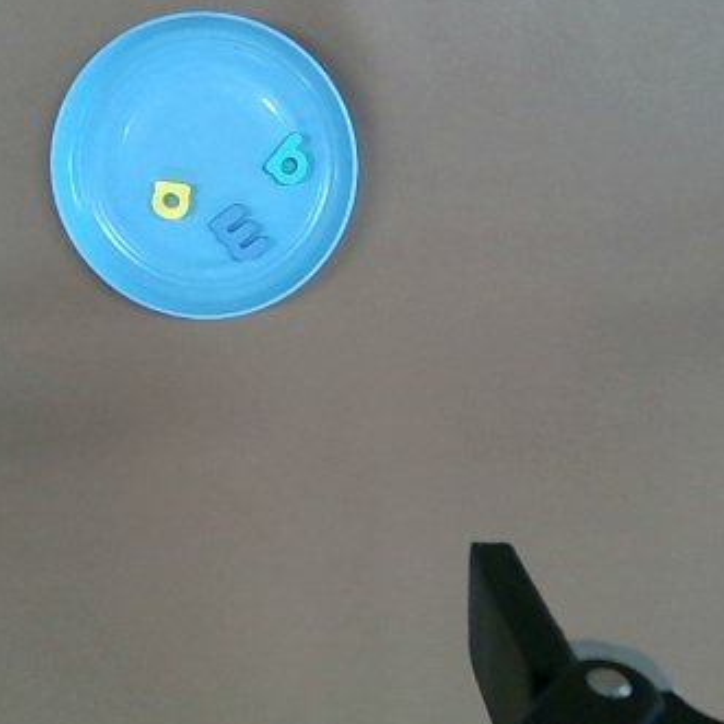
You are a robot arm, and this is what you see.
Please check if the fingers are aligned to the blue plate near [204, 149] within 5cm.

No.

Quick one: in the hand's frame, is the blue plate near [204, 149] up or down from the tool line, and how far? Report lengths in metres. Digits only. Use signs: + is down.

-0.088

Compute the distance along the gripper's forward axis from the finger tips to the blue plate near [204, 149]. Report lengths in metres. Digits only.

0.408

